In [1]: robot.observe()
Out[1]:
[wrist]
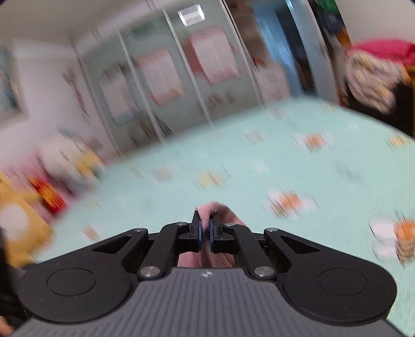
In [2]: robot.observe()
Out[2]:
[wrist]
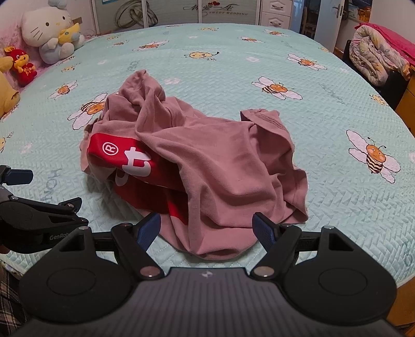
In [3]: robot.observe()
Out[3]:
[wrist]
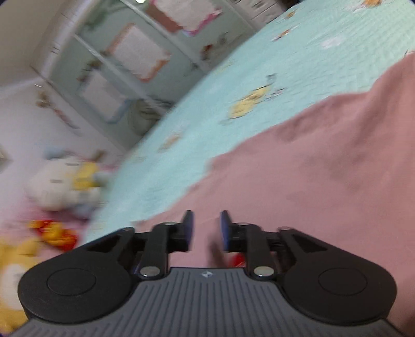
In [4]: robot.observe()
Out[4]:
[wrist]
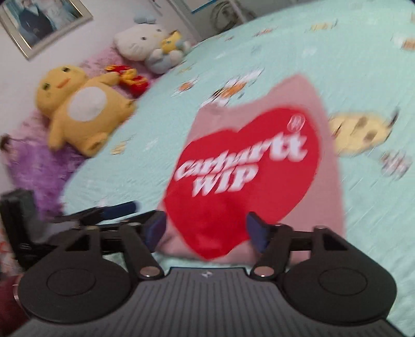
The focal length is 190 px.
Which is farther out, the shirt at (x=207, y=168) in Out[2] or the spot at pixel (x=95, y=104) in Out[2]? The spot at pixel (x=95, y=104) in Out[2]
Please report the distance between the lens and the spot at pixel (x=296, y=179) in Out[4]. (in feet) 0.6 ft
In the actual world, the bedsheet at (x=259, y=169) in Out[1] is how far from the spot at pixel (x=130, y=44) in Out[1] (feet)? 8.0 ft
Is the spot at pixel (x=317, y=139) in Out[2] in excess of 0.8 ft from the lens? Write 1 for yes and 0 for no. 1
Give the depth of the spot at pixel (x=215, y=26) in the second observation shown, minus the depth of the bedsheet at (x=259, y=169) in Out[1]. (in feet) 1.3 ft
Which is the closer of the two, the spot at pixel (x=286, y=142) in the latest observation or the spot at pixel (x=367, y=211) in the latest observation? The spot at pixel (x=367, y=211) in the latest observation
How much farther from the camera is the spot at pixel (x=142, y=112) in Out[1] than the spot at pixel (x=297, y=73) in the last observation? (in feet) 6.8 ft
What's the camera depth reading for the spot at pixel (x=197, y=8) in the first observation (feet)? 5.9 ft
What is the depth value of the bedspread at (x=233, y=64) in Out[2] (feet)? 2.0 ft
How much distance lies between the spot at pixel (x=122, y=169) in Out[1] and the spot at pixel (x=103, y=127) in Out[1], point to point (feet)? 4.7 ft
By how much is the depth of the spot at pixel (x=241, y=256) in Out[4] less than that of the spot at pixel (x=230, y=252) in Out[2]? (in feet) 0.1 ft
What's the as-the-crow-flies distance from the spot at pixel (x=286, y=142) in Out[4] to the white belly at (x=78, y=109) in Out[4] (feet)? 3.4 ft
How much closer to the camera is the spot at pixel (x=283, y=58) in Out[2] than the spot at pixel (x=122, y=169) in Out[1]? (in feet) 2.3 ft
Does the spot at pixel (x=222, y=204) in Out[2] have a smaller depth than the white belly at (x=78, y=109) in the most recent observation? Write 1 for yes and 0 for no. 1
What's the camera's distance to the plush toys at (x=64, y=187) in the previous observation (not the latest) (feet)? 3.2 ft
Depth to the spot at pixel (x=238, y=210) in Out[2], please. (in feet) 0.8 ft
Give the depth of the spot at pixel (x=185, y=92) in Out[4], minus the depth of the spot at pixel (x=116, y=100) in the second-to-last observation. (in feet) -4.6 ft
